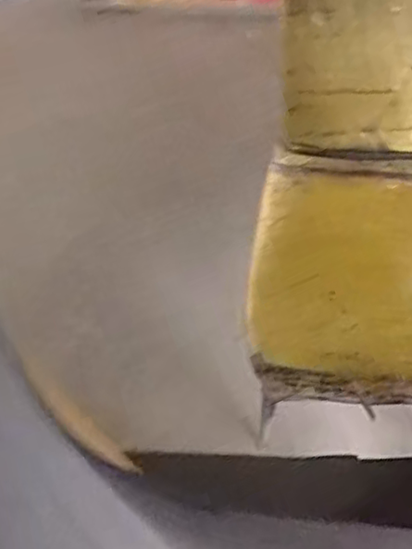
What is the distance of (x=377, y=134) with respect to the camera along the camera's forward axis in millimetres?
933

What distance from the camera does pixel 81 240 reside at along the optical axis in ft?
5.08

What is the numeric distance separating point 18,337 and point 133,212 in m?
0.44

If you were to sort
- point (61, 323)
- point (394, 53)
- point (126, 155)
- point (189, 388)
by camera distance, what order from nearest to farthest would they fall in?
point (394, 53) < point (189, 388) < point (61, 323) < point (126, 155)

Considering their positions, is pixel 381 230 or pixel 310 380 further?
pixel 381 230

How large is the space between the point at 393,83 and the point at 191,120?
1.01 meters

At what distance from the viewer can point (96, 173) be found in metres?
1.70

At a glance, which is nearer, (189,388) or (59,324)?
(189,388)

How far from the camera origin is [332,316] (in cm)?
86.0

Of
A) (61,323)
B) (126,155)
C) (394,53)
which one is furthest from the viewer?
(126,155)

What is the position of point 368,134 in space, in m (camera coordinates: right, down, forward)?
(0.242, -0.209, 0.933)

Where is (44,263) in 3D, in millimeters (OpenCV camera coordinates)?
(-380, -28, 1534)

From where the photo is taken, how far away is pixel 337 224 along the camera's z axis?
3.114 feet

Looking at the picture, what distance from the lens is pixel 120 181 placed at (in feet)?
5.60

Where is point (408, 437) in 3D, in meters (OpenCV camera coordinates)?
(0.387, 0.310, 1.217)

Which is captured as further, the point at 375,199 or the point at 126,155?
the point at 126,155

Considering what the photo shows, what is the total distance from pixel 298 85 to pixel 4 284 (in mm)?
893

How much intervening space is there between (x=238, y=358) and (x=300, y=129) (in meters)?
0.48

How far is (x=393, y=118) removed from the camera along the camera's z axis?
899 millimetres

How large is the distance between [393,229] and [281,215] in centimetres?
16.8

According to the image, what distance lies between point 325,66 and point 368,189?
220 millimetres

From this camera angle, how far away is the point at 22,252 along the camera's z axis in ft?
4.95

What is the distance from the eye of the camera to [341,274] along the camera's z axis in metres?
0.91
